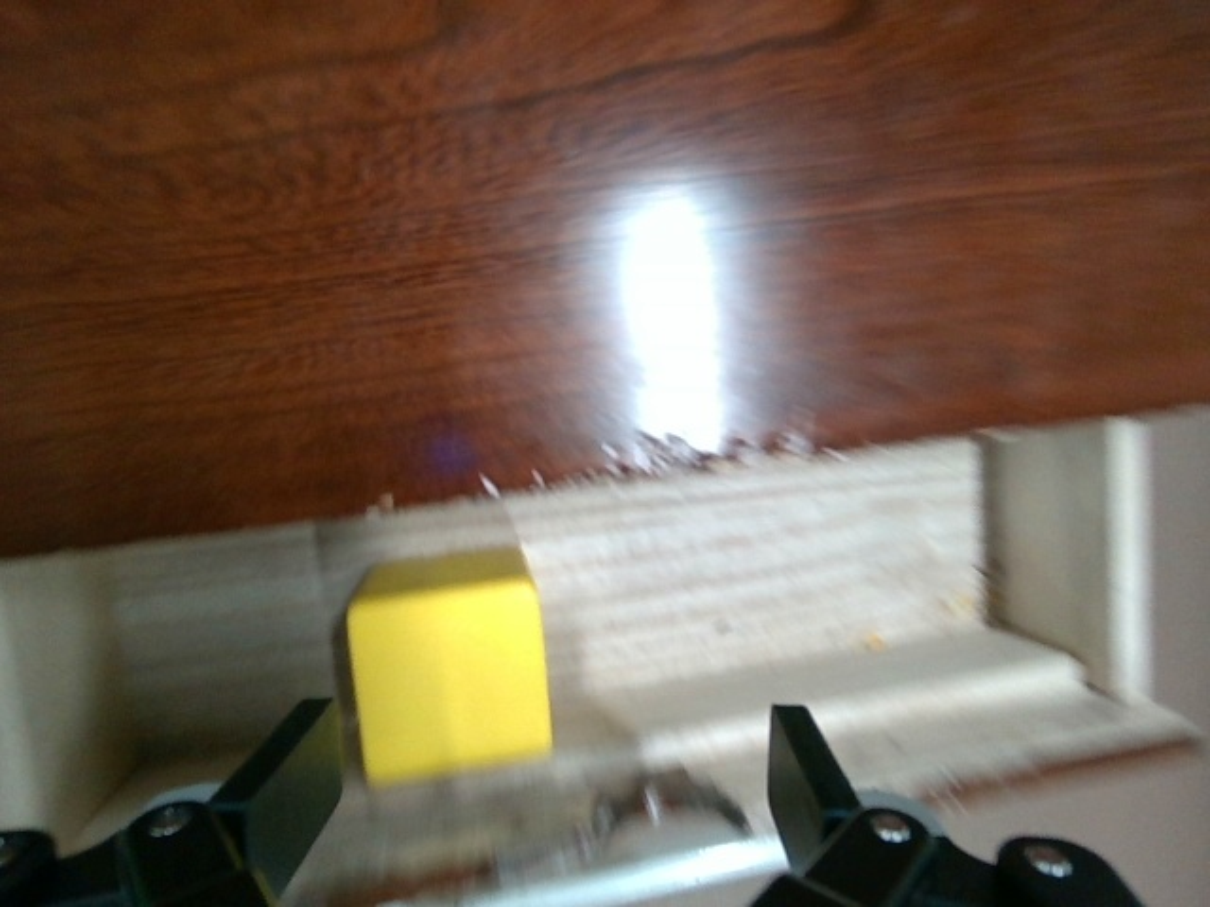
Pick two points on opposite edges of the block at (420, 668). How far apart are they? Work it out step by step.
Actual size ≈ 5.0 cm
Edge pixels: (352, 677), (544, 654)
Apparent size = √((544 − 352)² + (677 − 654)²) = 193 px
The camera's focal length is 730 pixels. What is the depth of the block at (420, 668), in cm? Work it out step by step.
Depth = focal length × actual size ÷ apparent size = 730 × 5.0 ÷ 193 = 18.9 cm
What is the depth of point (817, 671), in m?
0.248
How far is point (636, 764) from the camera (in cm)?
21.4
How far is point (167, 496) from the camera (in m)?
0.140
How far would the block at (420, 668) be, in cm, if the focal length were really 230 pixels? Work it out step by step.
Depth = focal length × actual size ÷ apparent size = 230 × 5.0 ÷ 193 = 6.0 cm
